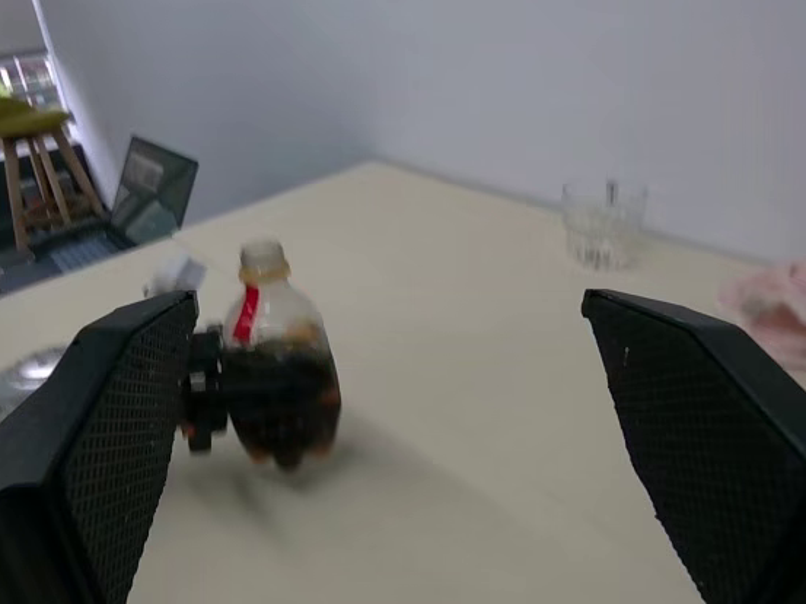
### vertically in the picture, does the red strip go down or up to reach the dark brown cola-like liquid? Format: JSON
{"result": "down"}

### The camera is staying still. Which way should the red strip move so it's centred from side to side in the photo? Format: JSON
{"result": "right"}

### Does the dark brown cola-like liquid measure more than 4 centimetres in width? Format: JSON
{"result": true}

